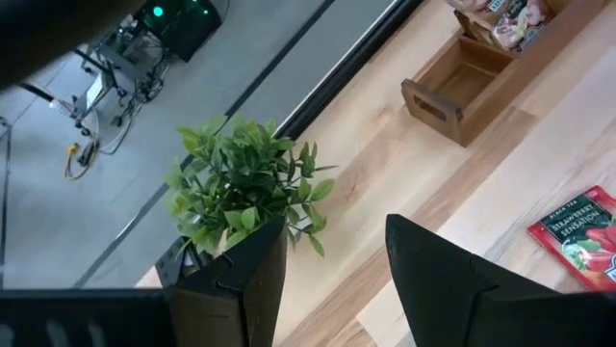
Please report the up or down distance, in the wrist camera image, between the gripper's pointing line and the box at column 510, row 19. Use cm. 9.5 up
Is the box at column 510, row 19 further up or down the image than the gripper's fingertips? up
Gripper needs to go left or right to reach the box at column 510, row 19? right
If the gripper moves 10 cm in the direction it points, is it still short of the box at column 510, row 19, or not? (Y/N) Y
